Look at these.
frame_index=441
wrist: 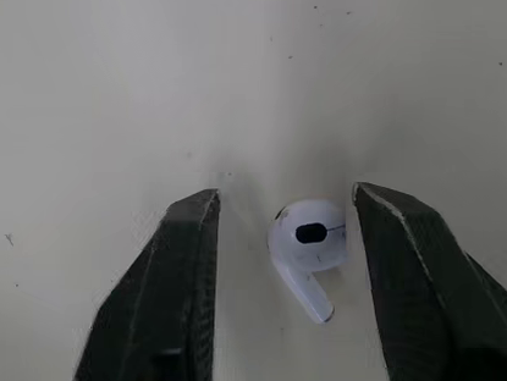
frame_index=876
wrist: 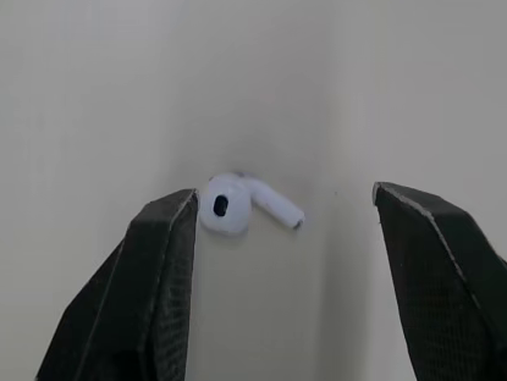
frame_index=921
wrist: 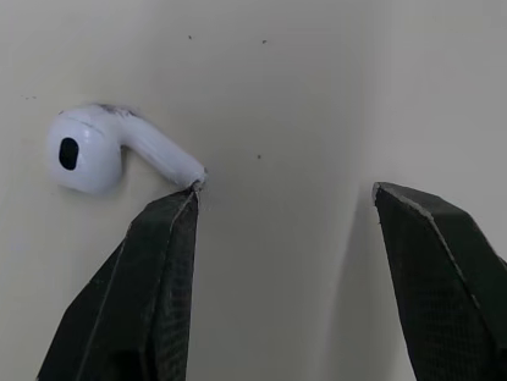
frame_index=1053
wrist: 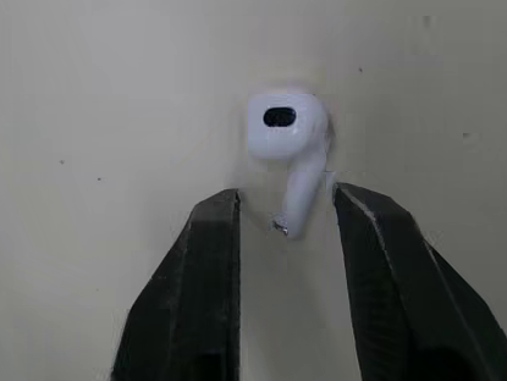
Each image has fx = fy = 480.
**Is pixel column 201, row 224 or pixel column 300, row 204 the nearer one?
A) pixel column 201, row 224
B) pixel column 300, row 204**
A

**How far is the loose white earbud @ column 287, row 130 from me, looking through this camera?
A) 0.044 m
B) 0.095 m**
B

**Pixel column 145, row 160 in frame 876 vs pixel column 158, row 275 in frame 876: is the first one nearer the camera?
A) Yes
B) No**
B

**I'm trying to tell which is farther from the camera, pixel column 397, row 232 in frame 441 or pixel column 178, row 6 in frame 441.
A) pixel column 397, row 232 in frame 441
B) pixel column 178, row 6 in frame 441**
B

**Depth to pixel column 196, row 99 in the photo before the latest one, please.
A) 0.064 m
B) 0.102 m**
B

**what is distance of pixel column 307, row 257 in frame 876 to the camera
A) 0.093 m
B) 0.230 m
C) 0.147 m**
C

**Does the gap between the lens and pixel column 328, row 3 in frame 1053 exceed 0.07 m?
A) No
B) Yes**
B

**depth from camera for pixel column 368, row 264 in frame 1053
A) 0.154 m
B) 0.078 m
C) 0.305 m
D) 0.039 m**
B

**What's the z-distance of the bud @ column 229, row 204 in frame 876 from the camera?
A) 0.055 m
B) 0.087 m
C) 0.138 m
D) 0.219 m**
C

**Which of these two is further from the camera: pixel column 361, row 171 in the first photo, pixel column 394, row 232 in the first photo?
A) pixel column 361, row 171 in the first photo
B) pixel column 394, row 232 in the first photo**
A

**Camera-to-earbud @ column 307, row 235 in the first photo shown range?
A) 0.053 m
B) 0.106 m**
B

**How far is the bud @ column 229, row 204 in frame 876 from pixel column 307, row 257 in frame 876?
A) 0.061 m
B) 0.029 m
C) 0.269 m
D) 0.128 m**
B

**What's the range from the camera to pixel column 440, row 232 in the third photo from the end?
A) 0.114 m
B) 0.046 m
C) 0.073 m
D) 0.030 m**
C

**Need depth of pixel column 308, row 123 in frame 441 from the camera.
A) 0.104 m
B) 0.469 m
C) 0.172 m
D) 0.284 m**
A

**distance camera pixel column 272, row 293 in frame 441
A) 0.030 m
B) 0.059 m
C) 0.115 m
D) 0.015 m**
C

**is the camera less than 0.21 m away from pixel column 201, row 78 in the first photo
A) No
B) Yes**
B

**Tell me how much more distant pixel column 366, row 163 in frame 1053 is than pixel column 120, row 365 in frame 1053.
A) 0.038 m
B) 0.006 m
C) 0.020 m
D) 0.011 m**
A

